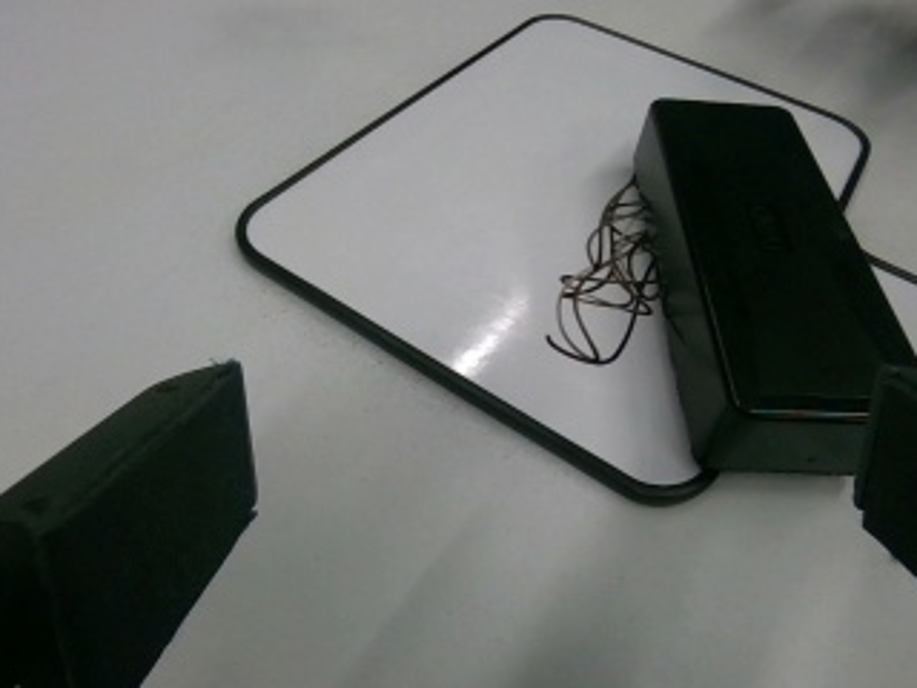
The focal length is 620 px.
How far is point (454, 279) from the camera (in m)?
0.190
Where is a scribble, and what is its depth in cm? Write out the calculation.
Location: (614, 285)
Edge pixels: (588, 261), (651, 300)
Apparent size = √((651 - 588)² + (300 - 261)²) = 74 px
Physical size ≈ 2.3 cm
Distance = focal length · physical size / apparent size = 620 · 2.3 / 74 = 19.3 cm
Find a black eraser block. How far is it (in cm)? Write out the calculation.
Location: (783, 325)
Edge pixels: (664, 304), (866, 264)
Apparent size = √((866 - 664)² + (304 - 264)²) = 206 px
Physical size ≈ 5.2 cm
Distance = focal length · physical size / apparent size = 620 · 5.2 / 206 = 15.7 cm
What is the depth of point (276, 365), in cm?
17.0
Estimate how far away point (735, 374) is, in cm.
13.7
